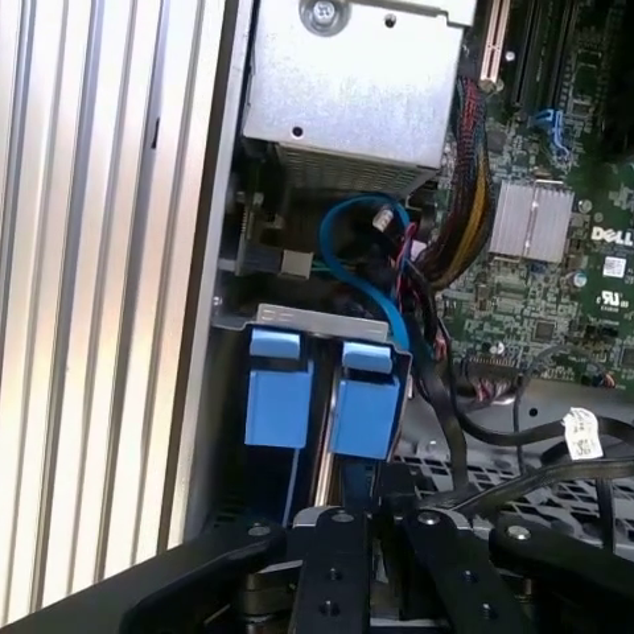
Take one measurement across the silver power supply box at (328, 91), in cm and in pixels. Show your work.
Real size ≈ 6.2 cm
Edges: (249, 87), (452, 98)
Size in the image = √((452 - 249)² + (98 - 87)²) = 203 px
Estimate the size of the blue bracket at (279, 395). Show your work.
Real size ≈ 4.0 cm
Edges: (276, 446), (283, 332)
Size in the image = √((283 - 276)² + (446 - 332)²) = 114 px
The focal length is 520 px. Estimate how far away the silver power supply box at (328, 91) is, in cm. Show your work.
Distance = focal length · real size / size in the image = 520 · 6.2 / 203 = 15.9 cm
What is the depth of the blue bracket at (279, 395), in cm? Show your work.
Distance = focal length · real size / size in the image = 520 · 4.0 / 114 = 18.2 cm
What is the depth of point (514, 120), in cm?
30.0
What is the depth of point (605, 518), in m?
0.249
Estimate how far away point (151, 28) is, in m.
0.308
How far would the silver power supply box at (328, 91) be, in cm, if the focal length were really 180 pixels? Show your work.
Distance = focal length · real size / size in the image = 180 · 6.2 / 203 = 5.5 cm
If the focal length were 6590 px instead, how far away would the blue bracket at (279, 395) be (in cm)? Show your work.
Distance = focal length · real size / size in the image = 6590 · 4.0 / 114 = 231.2 cm
